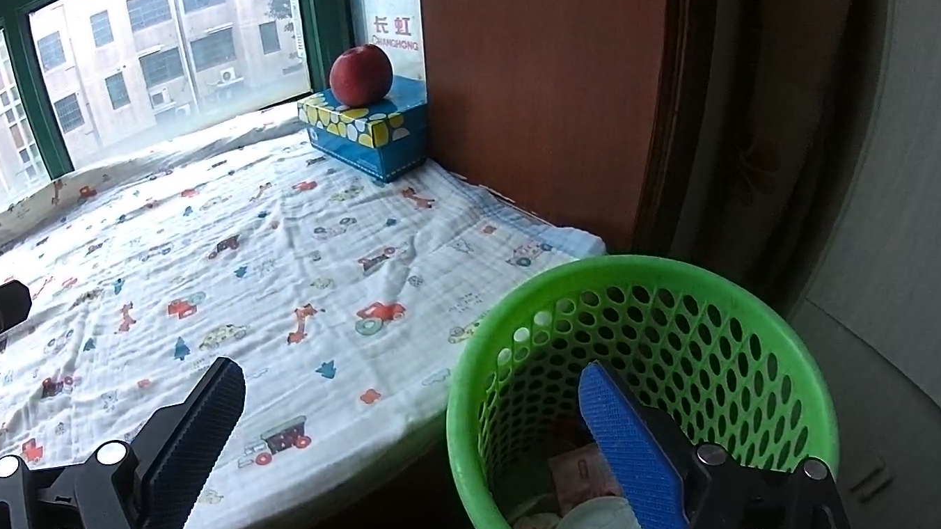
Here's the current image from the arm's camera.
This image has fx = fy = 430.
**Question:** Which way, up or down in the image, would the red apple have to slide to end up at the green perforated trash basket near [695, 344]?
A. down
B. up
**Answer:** A.

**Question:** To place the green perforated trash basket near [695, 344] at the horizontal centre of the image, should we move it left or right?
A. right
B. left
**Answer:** B.

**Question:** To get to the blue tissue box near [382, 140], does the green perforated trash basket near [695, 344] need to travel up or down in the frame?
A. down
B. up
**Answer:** B.

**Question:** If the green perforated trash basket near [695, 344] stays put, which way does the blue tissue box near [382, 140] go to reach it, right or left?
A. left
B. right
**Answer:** B.

